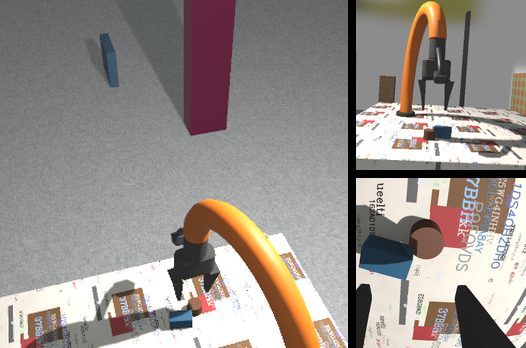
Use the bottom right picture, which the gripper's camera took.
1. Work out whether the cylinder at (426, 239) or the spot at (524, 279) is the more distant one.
spot at (524, 279)
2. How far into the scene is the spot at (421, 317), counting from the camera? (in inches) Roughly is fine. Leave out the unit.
11
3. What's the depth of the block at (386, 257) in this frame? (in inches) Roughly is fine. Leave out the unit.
7
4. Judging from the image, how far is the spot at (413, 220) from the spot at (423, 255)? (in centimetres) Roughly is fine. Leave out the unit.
4
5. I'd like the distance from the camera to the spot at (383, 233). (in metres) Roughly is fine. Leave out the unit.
0.19
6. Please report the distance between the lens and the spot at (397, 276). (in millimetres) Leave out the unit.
181
